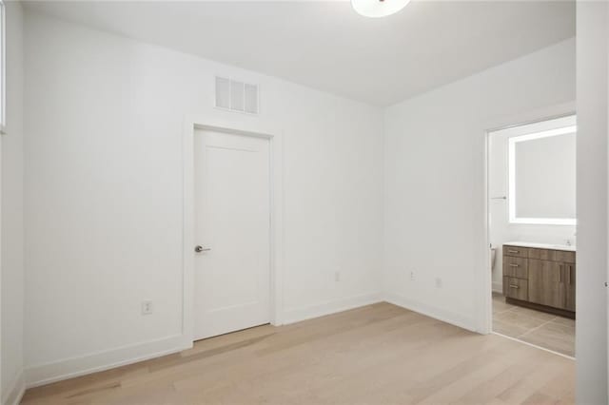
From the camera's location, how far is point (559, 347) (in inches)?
109

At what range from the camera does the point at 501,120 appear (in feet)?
9.81

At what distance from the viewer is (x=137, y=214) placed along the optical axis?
2545mm

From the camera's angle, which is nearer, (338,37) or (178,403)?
(178,403)

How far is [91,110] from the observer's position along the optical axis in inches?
94.4

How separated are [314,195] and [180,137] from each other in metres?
1.60

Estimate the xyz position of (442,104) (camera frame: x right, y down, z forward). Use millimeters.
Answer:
(1605, -1150, 3555)

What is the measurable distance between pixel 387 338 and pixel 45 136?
3347 mm

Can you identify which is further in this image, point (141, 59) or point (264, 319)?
point (264, 319)

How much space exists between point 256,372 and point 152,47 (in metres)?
2.85

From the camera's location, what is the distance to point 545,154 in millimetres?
4176

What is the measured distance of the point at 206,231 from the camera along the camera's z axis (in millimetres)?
2994

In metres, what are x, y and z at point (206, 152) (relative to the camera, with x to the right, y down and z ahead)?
(-0.97, -0.49, 3.00)

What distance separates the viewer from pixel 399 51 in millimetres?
2770

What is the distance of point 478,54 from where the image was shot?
110 inches

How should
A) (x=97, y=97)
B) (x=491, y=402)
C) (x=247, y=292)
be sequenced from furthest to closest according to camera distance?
(x=247, y=292), (x=97, y=97), (x=491, y=402)

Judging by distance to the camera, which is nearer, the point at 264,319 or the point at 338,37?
the point at 338,37

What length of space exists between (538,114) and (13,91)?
161 inches

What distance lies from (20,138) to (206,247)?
1.60 metres

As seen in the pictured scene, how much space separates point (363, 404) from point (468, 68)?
10.4ft

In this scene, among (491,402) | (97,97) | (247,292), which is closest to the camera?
(491,402)

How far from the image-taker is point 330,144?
12.4ft

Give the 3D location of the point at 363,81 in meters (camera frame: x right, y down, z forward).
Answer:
(0.67, -1.36, 3.41)
